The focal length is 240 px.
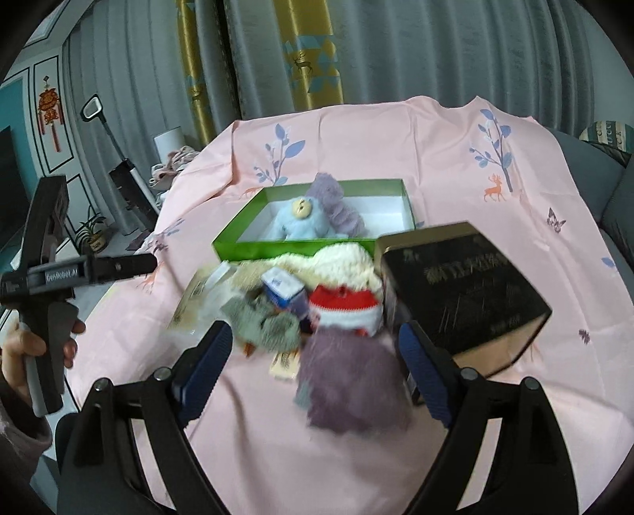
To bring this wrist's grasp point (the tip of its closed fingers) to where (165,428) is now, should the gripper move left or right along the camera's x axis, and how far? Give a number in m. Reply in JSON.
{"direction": "left", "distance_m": 0.042}

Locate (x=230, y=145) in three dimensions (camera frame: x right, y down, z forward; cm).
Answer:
(-26.8, -34.7, 65.3)

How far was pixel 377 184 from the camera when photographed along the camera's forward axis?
0.412 m

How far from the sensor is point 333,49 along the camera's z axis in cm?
74.2

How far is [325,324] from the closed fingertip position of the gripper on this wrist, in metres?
0.096

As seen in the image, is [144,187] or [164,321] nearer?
[164,321]

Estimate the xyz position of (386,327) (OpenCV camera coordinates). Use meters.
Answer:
(0.071, 0.070, 0.239)

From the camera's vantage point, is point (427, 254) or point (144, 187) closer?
point (427, 254)

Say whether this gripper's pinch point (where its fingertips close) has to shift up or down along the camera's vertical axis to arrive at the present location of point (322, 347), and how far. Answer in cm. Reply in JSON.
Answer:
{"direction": "down", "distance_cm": 3.8}

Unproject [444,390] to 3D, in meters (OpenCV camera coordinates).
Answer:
(0.041, 0.042, 0.063)

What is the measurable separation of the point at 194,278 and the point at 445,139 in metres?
0.594

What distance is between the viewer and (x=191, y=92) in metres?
0.916

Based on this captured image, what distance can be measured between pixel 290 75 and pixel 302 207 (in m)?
0.934

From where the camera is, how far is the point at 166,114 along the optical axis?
101.5 centimetres

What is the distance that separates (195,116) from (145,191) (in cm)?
52.3

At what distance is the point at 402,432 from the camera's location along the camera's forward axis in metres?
0.158

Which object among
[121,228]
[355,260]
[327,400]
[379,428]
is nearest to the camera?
[379,428]

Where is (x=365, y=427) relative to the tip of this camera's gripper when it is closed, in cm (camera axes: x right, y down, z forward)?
(3.2, 8.0, 0.8)

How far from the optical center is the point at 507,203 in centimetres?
39.0

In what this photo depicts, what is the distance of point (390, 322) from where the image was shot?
0.220 metres

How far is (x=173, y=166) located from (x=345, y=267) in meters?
0.752

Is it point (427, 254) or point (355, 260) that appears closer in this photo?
point (427, 254)

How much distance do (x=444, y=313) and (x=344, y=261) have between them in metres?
0.124

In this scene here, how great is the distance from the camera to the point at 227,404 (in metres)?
0.196

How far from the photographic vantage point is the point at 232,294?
258 millimetres

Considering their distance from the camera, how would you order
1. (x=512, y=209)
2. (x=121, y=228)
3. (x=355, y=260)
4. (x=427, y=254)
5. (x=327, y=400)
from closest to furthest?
(x=327, y=400) → (x=427, y=254) → (x=355, y=260) → (x=512, y=209) → (x=121, y=228)

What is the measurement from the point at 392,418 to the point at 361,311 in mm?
99
